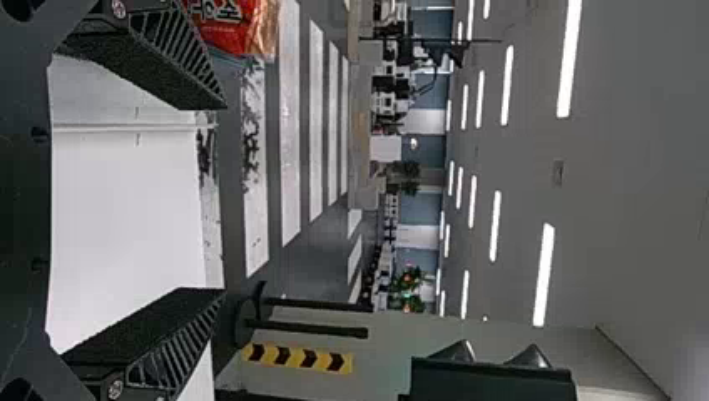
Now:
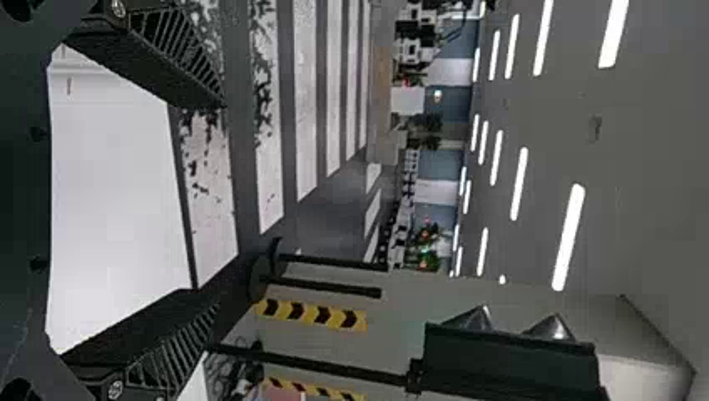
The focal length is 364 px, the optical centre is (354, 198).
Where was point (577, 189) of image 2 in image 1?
[548, 229]
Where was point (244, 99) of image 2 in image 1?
[234, 148]
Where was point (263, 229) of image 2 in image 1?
[249, 273]
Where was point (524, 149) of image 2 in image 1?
[497, 193]
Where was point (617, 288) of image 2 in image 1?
[591, 321]
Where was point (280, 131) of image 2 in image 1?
[266, 177]
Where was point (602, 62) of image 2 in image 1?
[560, 113]
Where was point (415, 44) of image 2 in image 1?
[391, 97]
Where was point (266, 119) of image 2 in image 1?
[253, 167]
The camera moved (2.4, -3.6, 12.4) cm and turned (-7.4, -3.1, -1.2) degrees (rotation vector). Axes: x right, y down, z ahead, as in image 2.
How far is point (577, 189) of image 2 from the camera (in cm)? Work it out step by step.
Match in image 1: (548, 229)
Lens distortion: small
With the camera's turn undone = (548, 229) rotated by (7.4, 3.1, 1.2) degrees = (573, 187)
Disparity in x = 573 - 577 = -4 px, too small to triangulate
Depth ≈ 373.6 cm
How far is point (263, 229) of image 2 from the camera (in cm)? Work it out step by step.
Match in image 1: (249, 273)
Lens distortion: small
With the camera's turn undone = (249, 273) rotated by (7.4, 3.1, 1.2) degrees = (271, 222)
Disparity in x = 271 - 263 = 8 px, too small to triangulate
Depth ≈ 260.6 cm
